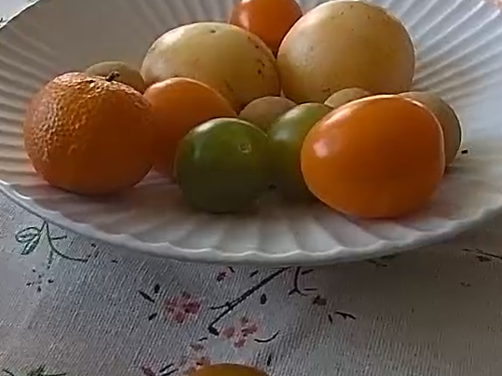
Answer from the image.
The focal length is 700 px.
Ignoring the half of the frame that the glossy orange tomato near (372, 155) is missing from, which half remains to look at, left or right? Right.
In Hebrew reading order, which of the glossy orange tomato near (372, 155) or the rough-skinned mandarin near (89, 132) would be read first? The glossy orange tomato.
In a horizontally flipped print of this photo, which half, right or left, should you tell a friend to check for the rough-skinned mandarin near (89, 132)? Right.
